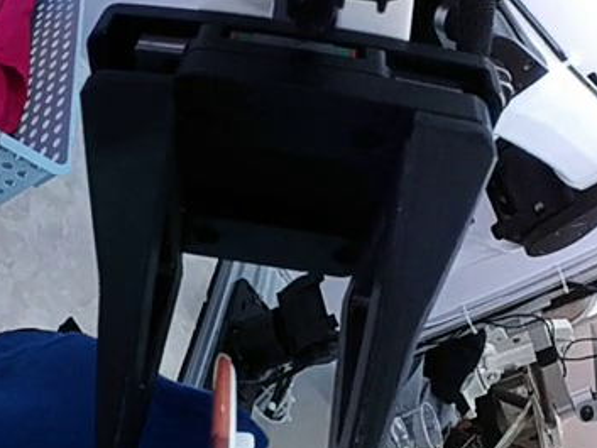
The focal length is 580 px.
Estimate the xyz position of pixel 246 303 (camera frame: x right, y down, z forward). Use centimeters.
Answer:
(-6.0, 9.2, 68.0)

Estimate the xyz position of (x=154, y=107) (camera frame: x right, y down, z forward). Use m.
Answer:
(-0.028, -0.023, 0.111)

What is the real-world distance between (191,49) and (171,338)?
0.475 meters

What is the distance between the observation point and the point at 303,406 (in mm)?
736

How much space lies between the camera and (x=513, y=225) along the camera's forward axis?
45.1 cm

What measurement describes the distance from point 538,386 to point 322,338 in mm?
3689

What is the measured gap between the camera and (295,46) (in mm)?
128

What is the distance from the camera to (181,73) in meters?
0.116

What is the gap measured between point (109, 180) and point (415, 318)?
0.063 metres

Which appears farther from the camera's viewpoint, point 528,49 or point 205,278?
point 205,278

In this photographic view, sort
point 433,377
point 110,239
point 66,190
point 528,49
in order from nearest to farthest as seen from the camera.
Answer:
1. point 110,239
2. point 528,49
3. point 66,190
4. point 433,377

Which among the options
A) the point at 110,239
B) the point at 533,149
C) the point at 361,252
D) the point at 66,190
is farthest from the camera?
the point at 66,190

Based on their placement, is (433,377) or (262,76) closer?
(262,76)

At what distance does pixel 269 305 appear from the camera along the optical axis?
2.410ft

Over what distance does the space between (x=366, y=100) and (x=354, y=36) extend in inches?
0.91

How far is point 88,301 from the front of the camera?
48.0cm

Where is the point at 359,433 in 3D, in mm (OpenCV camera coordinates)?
(12, 39, 106)

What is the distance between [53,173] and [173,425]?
0.307 metres

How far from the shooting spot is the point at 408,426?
35.24 inches

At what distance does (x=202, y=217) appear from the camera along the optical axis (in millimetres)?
153

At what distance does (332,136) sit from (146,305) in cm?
5.4

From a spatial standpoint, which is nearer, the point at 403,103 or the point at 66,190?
the point at 403,103

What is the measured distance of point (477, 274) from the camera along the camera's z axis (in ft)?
2.684
